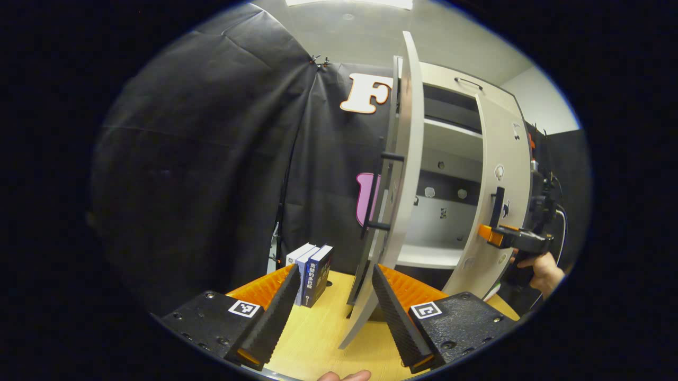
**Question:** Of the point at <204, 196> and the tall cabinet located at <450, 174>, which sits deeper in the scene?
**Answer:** the tall cabinet located at <450, 174>

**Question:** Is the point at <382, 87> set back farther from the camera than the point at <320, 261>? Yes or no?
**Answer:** yes

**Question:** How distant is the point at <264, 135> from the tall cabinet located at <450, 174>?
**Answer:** around 79.7 cm

